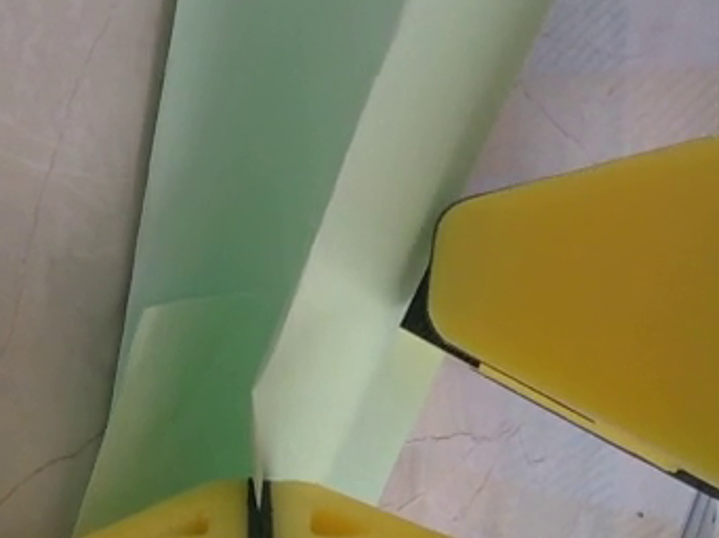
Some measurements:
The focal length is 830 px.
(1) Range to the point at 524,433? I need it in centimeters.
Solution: About 22.4 centimeters from the camera.
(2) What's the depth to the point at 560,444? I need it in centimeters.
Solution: Approximately 25.5 centimeters.
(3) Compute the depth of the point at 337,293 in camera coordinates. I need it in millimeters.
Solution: Close to 92 millimeters.
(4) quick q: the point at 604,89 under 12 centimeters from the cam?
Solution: Nope
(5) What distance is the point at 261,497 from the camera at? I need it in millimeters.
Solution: Looks like 84 millimeters.
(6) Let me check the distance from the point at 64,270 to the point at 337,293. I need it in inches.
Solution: Around 1.2 inches.
